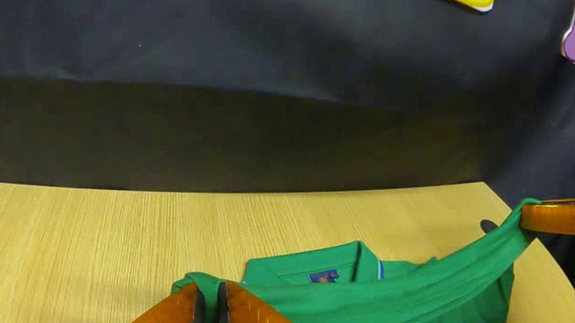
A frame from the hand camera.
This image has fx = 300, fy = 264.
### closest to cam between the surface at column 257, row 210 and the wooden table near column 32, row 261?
wooden table near column 32, row 261

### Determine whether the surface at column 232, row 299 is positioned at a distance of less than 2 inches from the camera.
no

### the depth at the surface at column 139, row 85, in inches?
9.0

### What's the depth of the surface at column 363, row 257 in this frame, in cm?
31.9

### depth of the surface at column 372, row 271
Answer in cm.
30.6

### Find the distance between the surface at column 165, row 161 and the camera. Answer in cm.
30.1

